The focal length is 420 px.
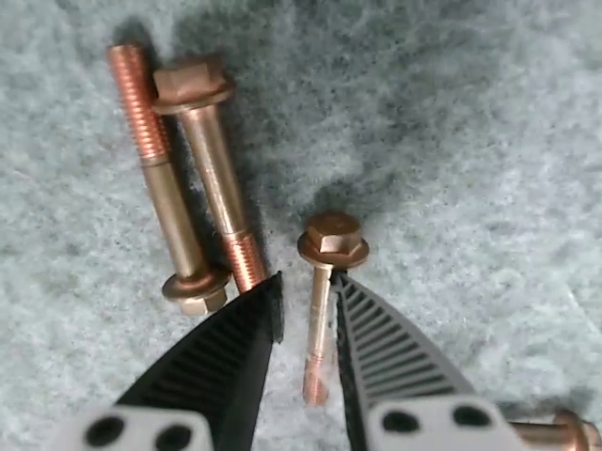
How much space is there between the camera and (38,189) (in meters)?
0.120

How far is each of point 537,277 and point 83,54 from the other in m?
0.145

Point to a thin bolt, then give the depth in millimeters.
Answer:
(332, 243), 119 millimeters

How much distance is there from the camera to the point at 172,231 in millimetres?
117

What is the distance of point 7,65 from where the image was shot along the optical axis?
0.106m

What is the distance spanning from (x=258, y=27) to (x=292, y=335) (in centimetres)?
9.4

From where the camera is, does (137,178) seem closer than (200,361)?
No

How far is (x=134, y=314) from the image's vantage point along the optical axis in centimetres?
13.8

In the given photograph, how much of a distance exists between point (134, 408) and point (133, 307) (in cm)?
6.5

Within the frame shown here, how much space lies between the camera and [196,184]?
12.1 centimetres

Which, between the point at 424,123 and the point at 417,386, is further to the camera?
the point at 424,123

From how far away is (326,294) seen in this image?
0.131 meters

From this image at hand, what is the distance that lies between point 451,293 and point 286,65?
3.40 inches

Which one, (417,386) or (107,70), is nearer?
(417,386)

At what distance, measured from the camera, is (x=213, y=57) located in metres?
0.104

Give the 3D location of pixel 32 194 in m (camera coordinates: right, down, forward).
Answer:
(-0.076, -0.009, 0.120)

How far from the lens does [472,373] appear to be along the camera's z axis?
151 millimetres

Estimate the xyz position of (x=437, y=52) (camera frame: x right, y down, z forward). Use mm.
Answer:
(34, -43, 107)
